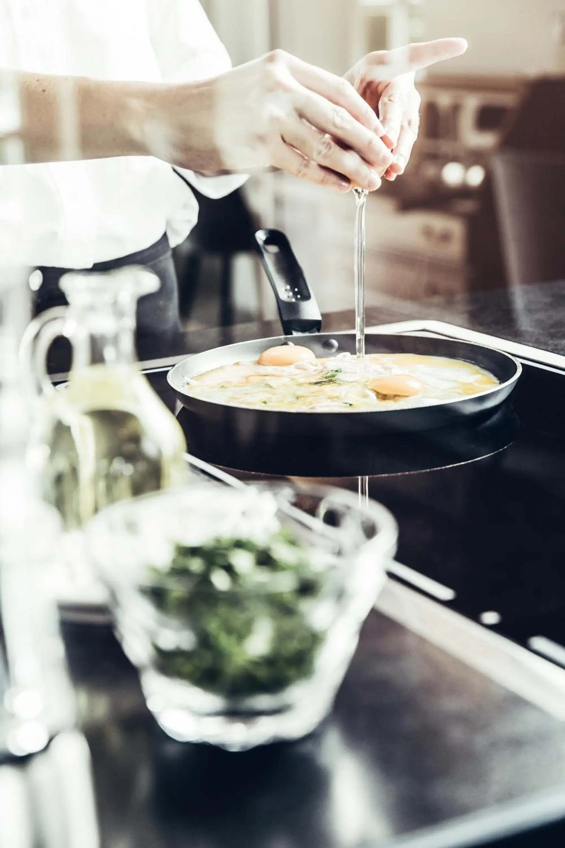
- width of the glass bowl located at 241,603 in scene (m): 0.135
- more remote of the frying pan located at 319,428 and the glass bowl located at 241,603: frying pan
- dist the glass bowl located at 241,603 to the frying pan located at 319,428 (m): 0.288
